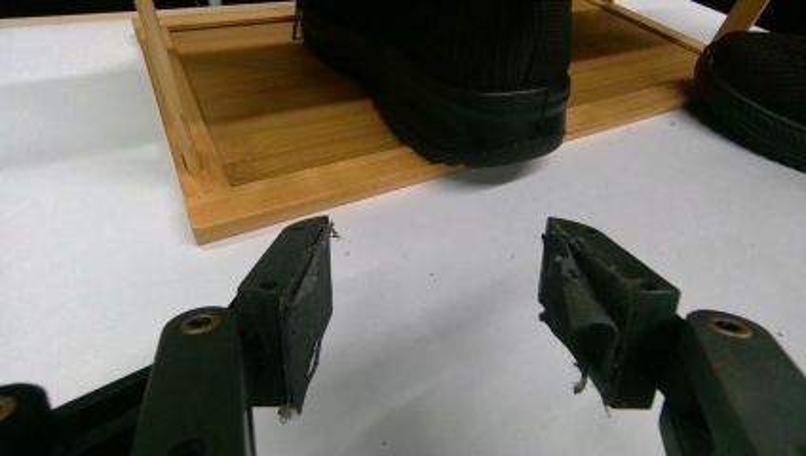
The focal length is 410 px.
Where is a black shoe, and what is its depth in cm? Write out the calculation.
Position in the image: (751, 65)
Endpoints: (750, 33), (750, 147)
Span in the image = 147 - 33 = 114 px
Physical span ≈ 8.1 cm
Depth = focal length × physical span / span in the image = 410 × 8.1 / 114 = 29.1 cm
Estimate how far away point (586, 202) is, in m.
0.223
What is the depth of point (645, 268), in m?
0.076
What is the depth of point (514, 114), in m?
0.190
